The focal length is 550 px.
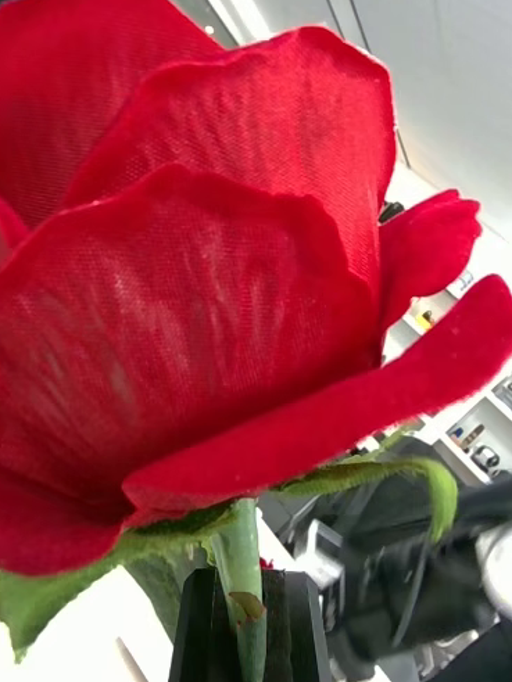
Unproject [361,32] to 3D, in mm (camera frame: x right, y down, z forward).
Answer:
(897, -2633, 4484)

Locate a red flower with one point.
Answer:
(174,287)

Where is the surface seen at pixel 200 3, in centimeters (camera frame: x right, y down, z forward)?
(-65.5, -399.1, 618.2)

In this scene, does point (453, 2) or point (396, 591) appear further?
point (453, 2)

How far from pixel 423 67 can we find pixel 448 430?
3.192m

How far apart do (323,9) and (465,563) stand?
206.71 inches

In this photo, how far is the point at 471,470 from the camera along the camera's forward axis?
4.956m

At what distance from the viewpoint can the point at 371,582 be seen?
0.501 meters

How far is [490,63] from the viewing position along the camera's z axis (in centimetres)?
351.1

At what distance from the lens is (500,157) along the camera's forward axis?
439.9 cm

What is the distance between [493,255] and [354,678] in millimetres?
5850

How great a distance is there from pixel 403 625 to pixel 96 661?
31.2 cm

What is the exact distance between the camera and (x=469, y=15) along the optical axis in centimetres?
329.1

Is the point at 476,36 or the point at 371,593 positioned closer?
the point at 371,593

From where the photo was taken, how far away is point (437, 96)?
437.9 centimetres

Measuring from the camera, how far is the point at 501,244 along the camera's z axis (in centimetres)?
569.5

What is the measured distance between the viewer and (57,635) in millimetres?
550

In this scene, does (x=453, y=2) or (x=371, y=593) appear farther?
(x=453, y=2)
